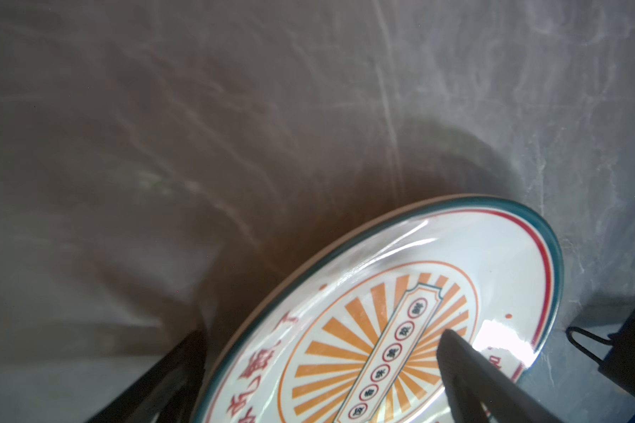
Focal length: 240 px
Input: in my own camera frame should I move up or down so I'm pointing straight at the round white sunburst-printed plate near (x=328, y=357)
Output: Down.
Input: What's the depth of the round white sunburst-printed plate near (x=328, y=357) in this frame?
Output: About 112 mm.
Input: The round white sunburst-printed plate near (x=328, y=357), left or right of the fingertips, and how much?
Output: Right: 2 mm.
